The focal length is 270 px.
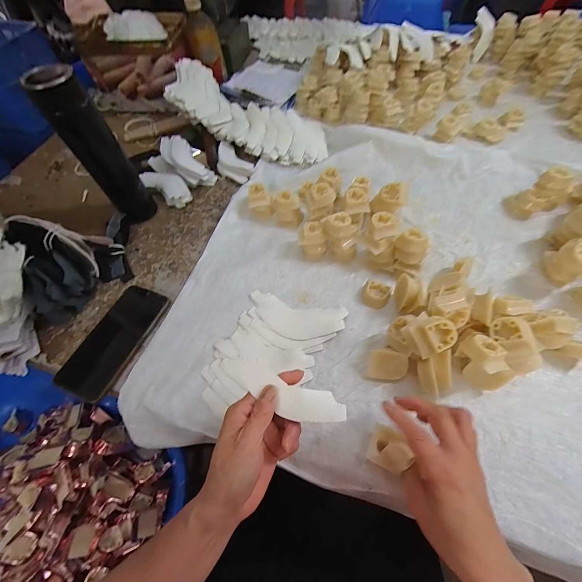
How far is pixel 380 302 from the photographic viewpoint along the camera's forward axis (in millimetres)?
393

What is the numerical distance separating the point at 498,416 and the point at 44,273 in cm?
62.8

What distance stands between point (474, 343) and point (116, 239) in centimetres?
55.3

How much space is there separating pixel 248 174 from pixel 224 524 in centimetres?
54.1

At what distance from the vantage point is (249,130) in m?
0.587

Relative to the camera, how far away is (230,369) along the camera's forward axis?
1.183 ft

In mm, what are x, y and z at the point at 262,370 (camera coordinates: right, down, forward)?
(-37, 103, 358)

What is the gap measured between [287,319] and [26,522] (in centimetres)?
43.6

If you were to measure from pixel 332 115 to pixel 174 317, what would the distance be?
56.1 cm

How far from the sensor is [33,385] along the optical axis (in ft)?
1.919

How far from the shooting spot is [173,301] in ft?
1.384

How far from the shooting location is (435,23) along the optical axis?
193.8cm

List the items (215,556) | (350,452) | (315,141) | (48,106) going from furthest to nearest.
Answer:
(315,141) → (48,106) → (350,452) → (215,556)

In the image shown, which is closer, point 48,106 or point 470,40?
point 48,106

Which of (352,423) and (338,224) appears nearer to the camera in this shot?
(352,423)

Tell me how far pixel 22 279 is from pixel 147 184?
0.265 meters

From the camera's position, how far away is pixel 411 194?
509 mm

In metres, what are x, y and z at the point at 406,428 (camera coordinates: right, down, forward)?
(0.102, 0.122, 0.243)

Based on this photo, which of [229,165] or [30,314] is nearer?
[30,314]

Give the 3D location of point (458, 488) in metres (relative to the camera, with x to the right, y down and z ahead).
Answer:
(0.130, 0.153, 0.213)

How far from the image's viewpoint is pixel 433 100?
0.579 metres

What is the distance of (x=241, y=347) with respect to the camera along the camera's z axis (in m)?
0.375

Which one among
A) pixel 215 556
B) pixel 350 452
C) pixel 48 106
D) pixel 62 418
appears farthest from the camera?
pixel 62 418
